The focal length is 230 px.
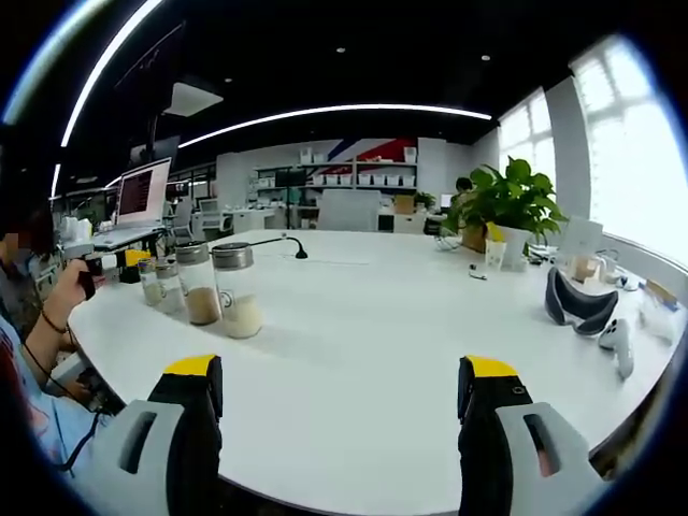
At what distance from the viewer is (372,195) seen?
1561mm

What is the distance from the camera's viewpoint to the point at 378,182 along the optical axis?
505.7cm

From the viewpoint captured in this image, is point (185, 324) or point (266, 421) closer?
point (266, 421)

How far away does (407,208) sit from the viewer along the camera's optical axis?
293.0 cm

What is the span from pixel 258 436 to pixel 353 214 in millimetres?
1550

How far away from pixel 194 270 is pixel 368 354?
0.263m

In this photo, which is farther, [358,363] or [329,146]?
[329,146]

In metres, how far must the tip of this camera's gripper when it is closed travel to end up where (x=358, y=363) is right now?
0.129

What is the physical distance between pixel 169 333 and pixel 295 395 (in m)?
0.225

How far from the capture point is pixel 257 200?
5.270 m

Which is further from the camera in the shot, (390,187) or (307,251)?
(390,187)

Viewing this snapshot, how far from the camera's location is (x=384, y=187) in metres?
5.044

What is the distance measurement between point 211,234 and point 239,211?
2.327 feet

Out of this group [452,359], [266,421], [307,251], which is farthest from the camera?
[307,251]

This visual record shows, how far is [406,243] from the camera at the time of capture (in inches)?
36.33

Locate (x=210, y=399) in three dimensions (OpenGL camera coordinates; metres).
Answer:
(-0.052, -0.057, -0.065)

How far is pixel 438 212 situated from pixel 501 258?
9.348 ft

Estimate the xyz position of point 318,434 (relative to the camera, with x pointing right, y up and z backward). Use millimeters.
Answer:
(-19, -147, -143)

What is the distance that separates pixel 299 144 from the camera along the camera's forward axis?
16.721 ft

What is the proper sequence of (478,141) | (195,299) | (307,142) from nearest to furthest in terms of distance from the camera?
(195,299), (478,141), (307,142)

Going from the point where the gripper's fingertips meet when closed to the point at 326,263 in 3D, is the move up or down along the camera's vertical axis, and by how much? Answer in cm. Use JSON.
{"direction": "up", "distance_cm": 3.4}

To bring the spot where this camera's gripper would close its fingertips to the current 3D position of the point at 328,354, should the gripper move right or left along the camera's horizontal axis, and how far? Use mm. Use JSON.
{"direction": "left", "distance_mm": 28}

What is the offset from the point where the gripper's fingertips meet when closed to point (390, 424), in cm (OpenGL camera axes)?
(3.1, -9.0, -2.5)

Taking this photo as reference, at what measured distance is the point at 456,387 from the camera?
18.6 cm

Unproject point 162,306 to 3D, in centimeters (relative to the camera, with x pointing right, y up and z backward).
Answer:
(-34.2, -9.7, -32.4)

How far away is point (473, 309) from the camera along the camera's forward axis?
1.158 ft

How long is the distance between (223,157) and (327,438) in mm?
6381
